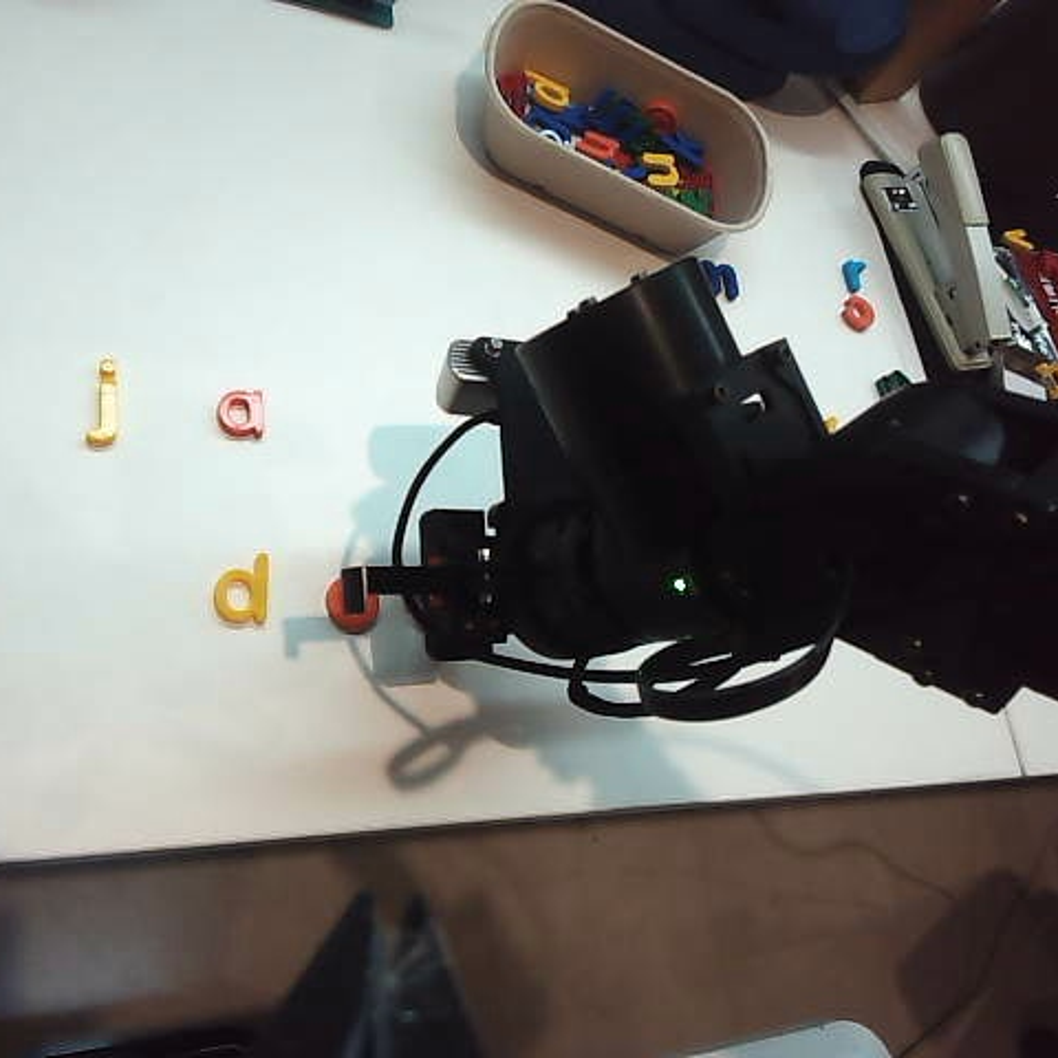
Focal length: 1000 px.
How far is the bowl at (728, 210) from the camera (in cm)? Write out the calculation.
Actual size ≈ 18.6 cm
Edge pixels: (486, 66), (764, 205)
Size in pixels = √((764 − 486)² + (205 − 66)²) = 311 px
Depth = focal length × actual size ÷ size in pixels = 1000 × 18.6 ÷ 311 = 59.8 cm
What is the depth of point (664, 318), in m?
0.272
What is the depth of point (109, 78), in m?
0.519
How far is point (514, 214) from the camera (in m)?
0.592
